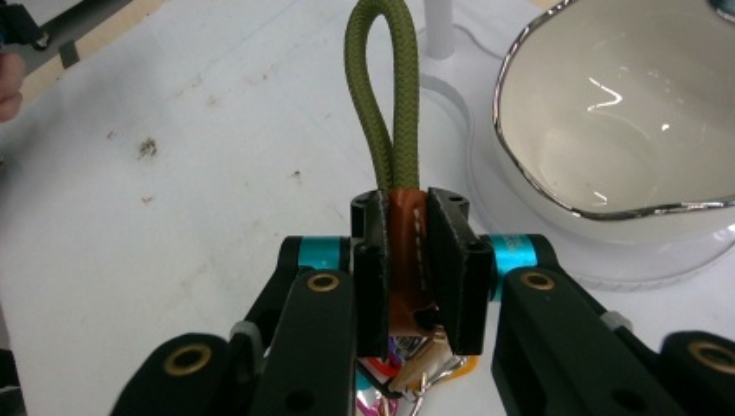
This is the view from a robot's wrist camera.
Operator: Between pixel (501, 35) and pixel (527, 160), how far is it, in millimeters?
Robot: Just about 137 millimeters.
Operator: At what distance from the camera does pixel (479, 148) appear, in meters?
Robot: 0.261 meters or so.
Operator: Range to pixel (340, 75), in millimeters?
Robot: Somewhere near 332 millimeters.
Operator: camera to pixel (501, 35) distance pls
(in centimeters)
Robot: It's about 31.1 centimeters away.
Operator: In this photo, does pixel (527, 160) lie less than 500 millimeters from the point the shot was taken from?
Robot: yes
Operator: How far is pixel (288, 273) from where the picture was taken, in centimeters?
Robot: The camera is 8.3 centimeters from pixel (288, 273).
